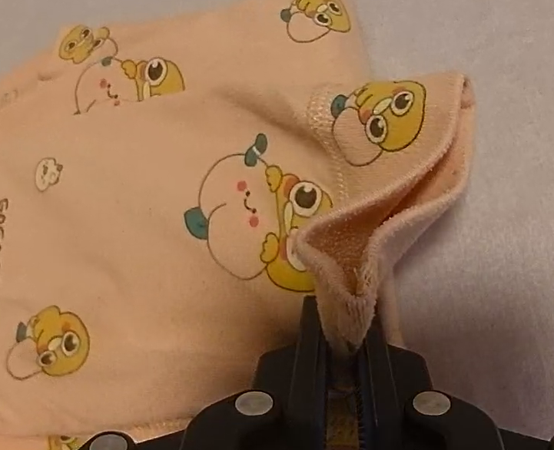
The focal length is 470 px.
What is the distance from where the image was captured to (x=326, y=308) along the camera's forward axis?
101 mm

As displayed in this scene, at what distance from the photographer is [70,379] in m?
0.110

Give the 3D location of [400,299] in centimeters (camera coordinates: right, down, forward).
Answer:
(3.1, 1.9, 11.6)

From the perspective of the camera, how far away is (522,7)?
157 mm

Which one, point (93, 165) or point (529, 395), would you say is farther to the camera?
point (93, 165)

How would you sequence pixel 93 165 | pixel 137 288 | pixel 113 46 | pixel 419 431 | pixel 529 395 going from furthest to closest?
pixel 113 46, pixel 93 165, pixel 137 288, pixel 529 395, pixel 419 431

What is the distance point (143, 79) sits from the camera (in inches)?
6.37

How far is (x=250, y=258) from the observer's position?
0.399 feet

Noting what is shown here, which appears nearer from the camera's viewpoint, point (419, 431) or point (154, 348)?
point (419, 431)

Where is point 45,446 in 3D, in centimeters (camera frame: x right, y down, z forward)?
(-6.3, 5.9, 10.5)

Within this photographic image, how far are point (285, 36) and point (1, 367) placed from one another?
137mm

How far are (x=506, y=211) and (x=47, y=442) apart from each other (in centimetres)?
14.0

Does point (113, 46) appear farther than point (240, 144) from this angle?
Yes

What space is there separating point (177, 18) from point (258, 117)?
0.234 feet

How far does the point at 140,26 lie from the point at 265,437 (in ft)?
0.551

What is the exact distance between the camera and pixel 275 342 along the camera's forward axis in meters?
0.111

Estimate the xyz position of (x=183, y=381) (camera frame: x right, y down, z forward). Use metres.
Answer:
(-0.023, 0.037, 0.108)

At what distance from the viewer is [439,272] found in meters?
0.117

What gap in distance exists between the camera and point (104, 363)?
0.112 meters

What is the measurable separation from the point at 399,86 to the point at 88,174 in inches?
3.81

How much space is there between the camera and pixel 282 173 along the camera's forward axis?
13.0 cm

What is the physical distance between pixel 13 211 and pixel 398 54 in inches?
5.71

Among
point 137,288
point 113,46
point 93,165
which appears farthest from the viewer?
point 113,46
